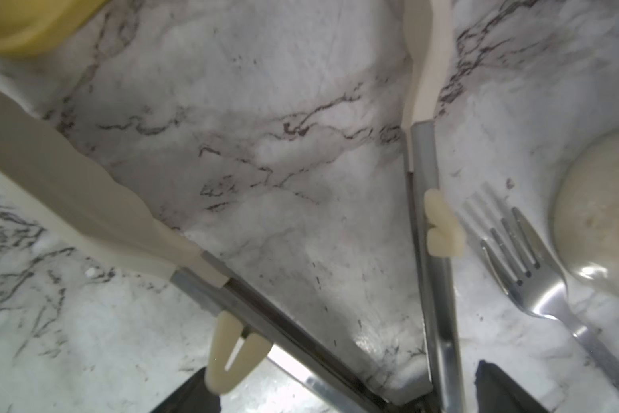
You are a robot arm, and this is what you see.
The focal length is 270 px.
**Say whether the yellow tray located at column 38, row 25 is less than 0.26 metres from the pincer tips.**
Yes.

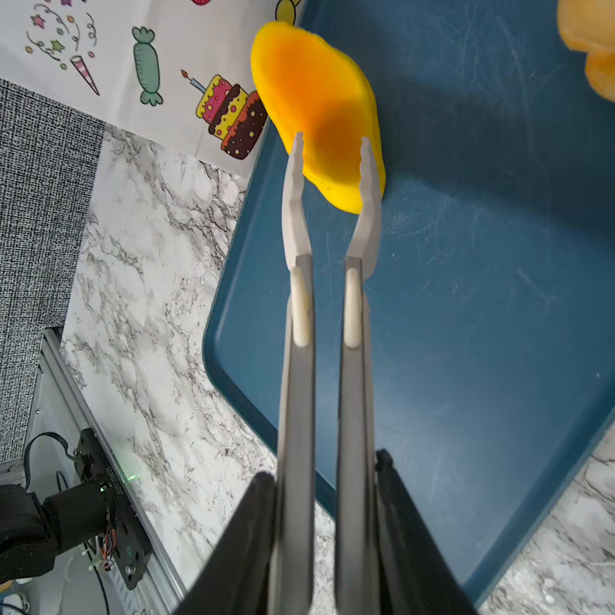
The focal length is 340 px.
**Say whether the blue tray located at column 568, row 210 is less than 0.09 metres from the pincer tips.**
No.

